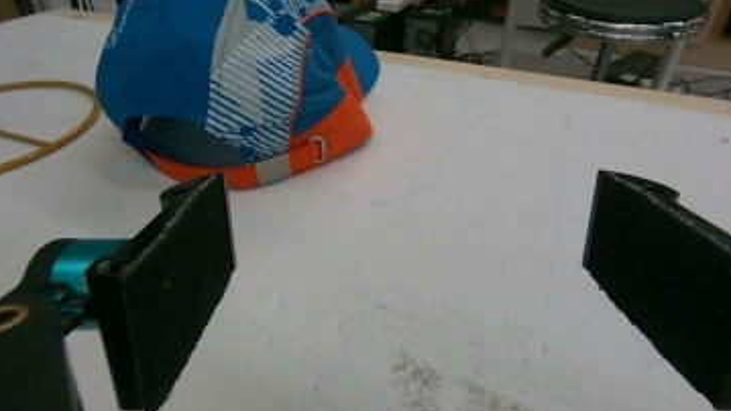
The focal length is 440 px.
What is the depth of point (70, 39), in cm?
49.7
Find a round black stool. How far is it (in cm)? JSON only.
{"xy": [615, 11], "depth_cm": 83.8}
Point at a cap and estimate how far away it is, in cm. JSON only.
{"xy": [235, 74], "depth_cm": 22.1}
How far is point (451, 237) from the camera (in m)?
0.224
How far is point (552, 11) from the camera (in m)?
0.901
